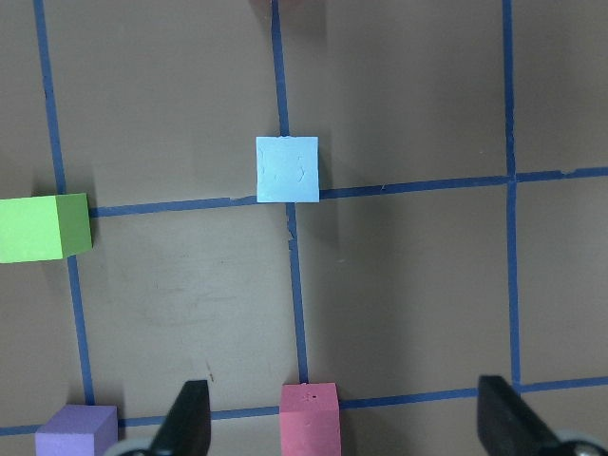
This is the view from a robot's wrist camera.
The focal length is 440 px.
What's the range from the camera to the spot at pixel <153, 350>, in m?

0.489 m

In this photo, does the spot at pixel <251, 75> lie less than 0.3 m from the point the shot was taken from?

no

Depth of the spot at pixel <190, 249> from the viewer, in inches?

18.8 in

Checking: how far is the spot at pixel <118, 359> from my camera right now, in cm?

48.9 cm

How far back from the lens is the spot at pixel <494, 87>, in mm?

465 mm

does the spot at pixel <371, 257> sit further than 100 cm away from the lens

no

